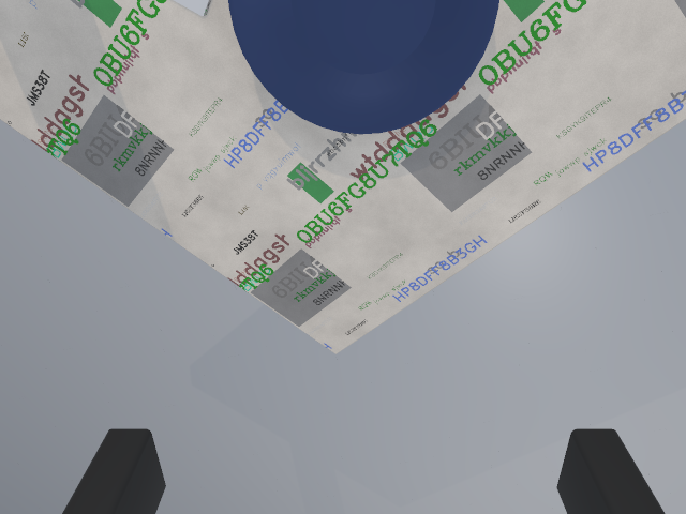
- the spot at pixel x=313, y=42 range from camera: 32.6 centimetres
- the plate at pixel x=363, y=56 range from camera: 32.9 centimetres
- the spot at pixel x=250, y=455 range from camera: 186.4 centimetres
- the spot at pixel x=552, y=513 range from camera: 194.1 centimetres
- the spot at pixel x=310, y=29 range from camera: 32.2 centimetres
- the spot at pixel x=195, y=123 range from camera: 37.1 centimetres
